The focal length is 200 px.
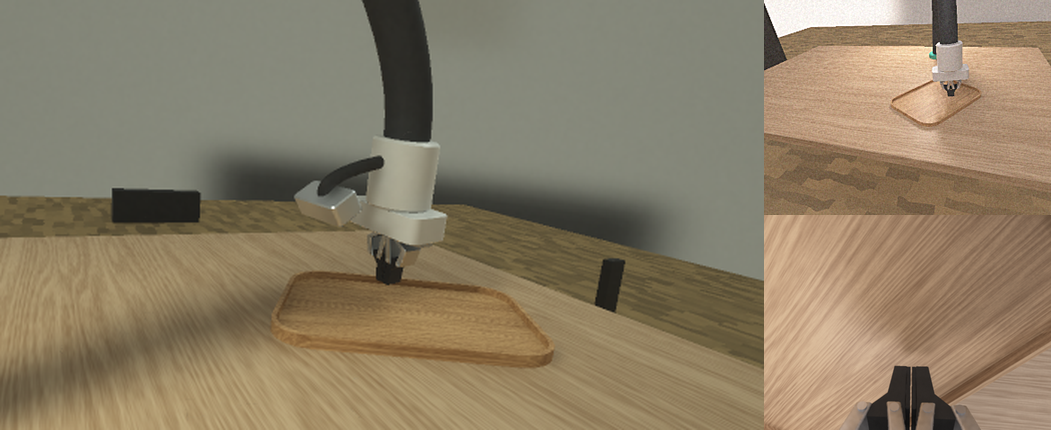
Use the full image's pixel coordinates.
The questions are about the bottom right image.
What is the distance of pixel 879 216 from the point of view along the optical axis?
9.2cm

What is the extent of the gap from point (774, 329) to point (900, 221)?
0.103 metres

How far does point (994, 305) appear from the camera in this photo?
0.121 metres

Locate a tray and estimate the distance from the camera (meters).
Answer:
[883, 307], 0.119 meters

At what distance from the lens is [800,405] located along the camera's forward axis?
0.170 m

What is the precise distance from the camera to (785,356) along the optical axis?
0.452ft

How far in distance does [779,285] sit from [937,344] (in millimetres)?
103

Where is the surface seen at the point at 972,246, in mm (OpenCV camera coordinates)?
(33, -39, 101)

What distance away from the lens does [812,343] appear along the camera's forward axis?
0.433 feet

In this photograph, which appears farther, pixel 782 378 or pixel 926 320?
pixel 782 378

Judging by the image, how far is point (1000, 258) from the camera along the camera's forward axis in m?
0.105

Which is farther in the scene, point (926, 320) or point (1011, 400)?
point (1011, 400)

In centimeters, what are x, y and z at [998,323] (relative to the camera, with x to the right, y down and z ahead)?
(5.8, 0.0, 12.8)

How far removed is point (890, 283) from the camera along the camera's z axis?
0.111 metres

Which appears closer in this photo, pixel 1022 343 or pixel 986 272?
pixel 986 272

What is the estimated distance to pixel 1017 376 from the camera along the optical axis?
162 mm

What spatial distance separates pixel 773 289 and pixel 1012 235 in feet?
0.429

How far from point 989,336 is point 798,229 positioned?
12.7 centimetres
